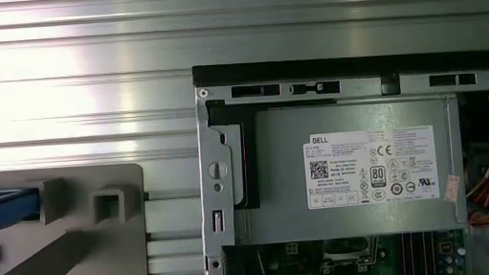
Kindly provide the distance between the grey fixture at [88, 268] and the power supply at [356, 172]. [cm] -> 27.3 centimeters
How wide should I open the fingers to get around the power supply? [cm] -> 7.7 centimeters
Out of the power supply and the tabletop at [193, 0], which one is the farther away? -> the tabletop
Work out whether the open computer case or the grey fixture is the more distant one. -> the grey fixture
Check the length of the power supply. [cm] -> 11.9 centimeters
